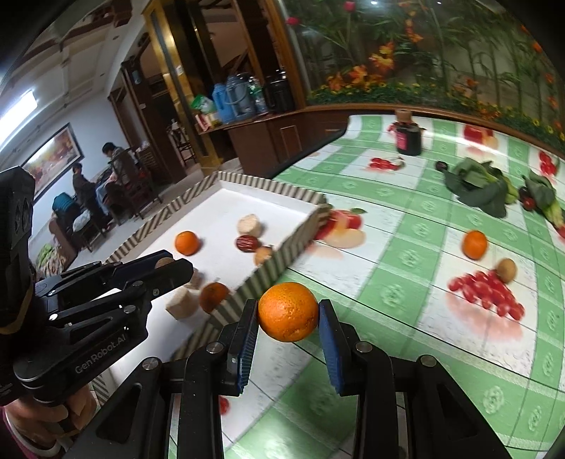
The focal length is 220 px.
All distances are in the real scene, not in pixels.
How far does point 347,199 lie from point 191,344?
25.7cm

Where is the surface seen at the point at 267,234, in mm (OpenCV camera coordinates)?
(-20, -20, 262)

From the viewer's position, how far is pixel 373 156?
373mm

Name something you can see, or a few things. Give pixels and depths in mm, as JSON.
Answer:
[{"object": "orange", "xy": [288, 311], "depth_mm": 106}, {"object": "green tabletop", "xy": [406, 247], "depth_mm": 201}]

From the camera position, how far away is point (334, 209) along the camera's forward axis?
0.911ft

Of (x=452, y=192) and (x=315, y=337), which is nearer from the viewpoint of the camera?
(x=315, y=337)

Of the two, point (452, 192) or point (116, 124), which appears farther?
point (116, 124)

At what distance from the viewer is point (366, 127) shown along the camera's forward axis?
473 mm

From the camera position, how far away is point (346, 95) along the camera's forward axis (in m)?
0.983

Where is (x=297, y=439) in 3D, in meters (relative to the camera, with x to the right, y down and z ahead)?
(0.009, 0.126, 0.106)

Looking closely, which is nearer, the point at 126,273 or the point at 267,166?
the point at 126,273

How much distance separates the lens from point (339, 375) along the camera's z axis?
0.215 feet

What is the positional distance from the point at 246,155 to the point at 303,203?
1.476 meters

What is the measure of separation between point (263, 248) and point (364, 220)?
12.5cm

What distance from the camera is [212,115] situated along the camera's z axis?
1.486 meters

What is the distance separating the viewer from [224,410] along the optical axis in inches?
5.15

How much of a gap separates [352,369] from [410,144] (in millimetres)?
428

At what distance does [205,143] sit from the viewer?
1.830 meters
